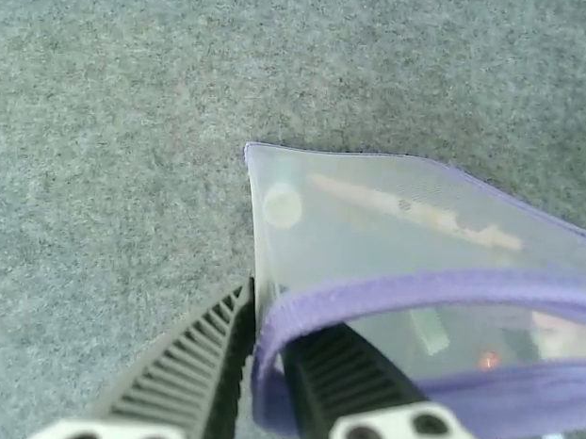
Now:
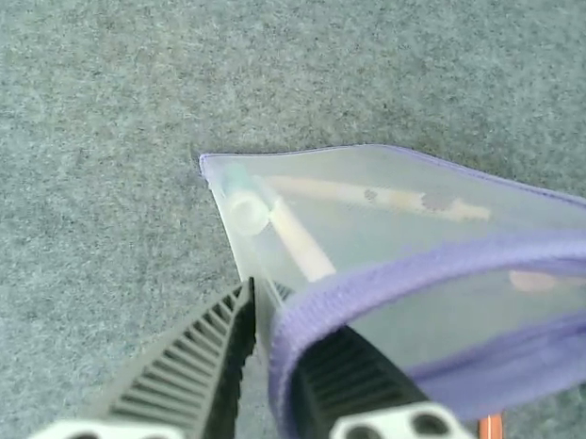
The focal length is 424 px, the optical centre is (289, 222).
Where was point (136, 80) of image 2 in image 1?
[89, 95]
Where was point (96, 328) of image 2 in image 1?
[89, 344]
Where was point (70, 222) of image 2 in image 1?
[47, 246]
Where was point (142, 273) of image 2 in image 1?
[125, 284]
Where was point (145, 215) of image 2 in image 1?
[119, 227]
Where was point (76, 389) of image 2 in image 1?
[80, 406]
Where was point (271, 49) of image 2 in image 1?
[218, 42]
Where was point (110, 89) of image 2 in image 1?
[65, 108]
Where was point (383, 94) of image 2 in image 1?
[338, 68]
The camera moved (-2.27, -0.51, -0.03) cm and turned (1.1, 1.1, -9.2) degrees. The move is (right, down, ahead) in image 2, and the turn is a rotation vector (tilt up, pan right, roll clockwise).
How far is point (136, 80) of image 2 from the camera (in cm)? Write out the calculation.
Match in image 1: (89, 95)
Lens distortion: small
With the camera's turn undone = (89, 95) rotated by (-1.1, -1.1, 9.2) degrees = (103, 72)
Disparity in x = 103 - 136 = -33 px
Pixels from centre = 103 - 289 = -186 px
Depth = (focal length * move right - pixels from centre * move ahead) / disparity = (424 * (-2.27) - (-186) * (-0.03)) / (-33) = (-962.48 - 5.58) / (-33) = -968.06 / (-33) = 29.3 cm
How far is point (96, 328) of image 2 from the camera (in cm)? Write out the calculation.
Match in image 1: (89, 344)
Lens distortion: small
With the camera's turn undone = (89, 344) rotated by (-1.1, -1.1, 9.2) degrees = (60, 319)
Disparity in x = 60 - 96 = -36 px
Pixels from centre = 60 - 289 = -229 px
Depth = (focal length * move right - pixels from centre * move ahead) / disparity = (424 * (-2.27) - (-229) * (-0.03)) / (-36) = (-962.48 - 6.87) / (-36) = -969.35 / (-36) = 26.9 cm
